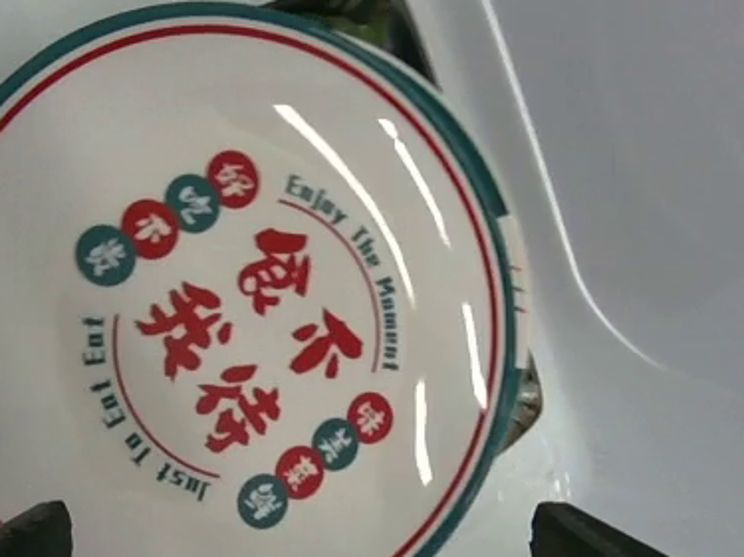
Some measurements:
Input: Does the black square plate seen at [364, 4] appear on the left or right relative to the tool tip? Use a full sentence.
Output: Compared with the jaws, the black square plate seen at [364, 4] is off to the right.
Input: remaining end effector advance to the black square plate seen at [364, 4]? Use a full sentence.
Output: The approach-axis offset between the TCP and the black square plate seen at [364, 4] is 203 millimeters.
